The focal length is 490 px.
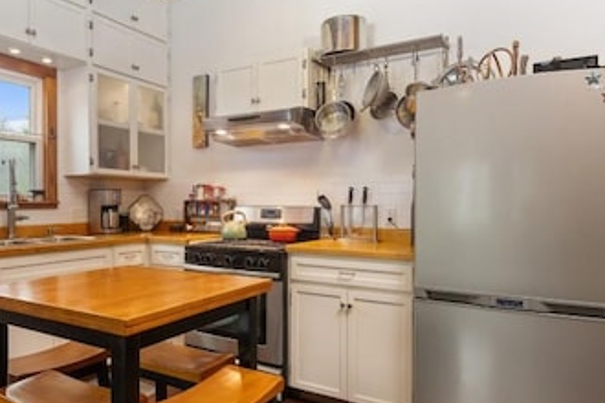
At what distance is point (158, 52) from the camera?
4018 mm

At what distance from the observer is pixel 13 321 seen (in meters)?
1.39

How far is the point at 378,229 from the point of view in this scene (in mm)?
3359

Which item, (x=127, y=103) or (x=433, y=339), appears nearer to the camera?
(x=433, y=339)

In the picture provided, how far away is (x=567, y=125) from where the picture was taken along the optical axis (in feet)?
7.33

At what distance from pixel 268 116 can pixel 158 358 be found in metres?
2.05

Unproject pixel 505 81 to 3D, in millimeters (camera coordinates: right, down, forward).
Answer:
(844, -520, 2316)

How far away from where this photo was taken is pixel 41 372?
1555 millimetres

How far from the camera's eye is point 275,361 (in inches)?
115

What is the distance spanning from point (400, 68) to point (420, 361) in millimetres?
1912

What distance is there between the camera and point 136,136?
3.78 m

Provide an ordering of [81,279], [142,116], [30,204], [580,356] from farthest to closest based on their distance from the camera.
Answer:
[142,116]
[30,204]
[580,356]
[81,279]

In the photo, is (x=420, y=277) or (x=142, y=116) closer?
(x=420, y=277)

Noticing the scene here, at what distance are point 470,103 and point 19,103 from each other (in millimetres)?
2937

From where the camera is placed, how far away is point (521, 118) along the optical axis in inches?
90.2

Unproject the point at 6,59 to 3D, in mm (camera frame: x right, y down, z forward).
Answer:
(-2070, -994, 3093)

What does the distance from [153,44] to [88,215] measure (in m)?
1.53

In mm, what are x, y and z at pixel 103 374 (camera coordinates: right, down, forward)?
(-826, 714, 1888)

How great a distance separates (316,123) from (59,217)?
2.04 metres

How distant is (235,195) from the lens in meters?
3.87

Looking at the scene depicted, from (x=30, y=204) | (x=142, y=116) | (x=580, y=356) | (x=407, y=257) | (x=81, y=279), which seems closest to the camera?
(x=81, y=279)

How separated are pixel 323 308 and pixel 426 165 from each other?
99 cm

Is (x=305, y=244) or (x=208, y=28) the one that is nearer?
(x=305, y=244)
